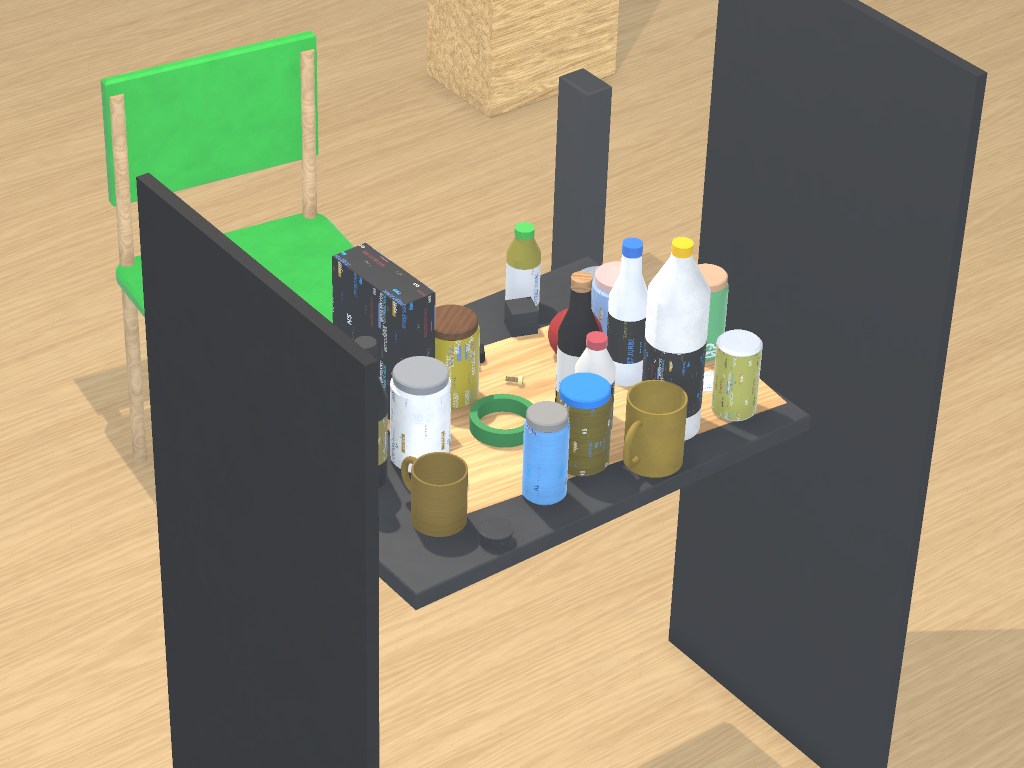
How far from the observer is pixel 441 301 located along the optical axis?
19.246ft

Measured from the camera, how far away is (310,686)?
3.774 meters

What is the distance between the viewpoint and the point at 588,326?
3856mm

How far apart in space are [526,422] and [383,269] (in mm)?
327

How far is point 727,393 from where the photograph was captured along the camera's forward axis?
3.921 metres

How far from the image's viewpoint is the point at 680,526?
4813mm

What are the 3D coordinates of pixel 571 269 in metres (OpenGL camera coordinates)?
(0.093, 0.180, -4.272)

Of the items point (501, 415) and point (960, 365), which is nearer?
point (501, 415)

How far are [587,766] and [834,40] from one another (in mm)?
1391

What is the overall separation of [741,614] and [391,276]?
1200 mm

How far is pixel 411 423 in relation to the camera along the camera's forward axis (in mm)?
3772

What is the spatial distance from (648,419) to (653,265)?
7.384 feet

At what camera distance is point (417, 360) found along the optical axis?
149.27 inches

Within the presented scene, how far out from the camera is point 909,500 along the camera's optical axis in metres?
4.256

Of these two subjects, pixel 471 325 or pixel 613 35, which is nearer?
pixel 471 325

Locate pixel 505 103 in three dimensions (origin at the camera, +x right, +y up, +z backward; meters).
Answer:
(-0.016, 0.672, -6.519)

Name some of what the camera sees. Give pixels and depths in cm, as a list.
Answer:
- bottle (678,328): 379.1 cm
- block (521,317): 409.5 cm
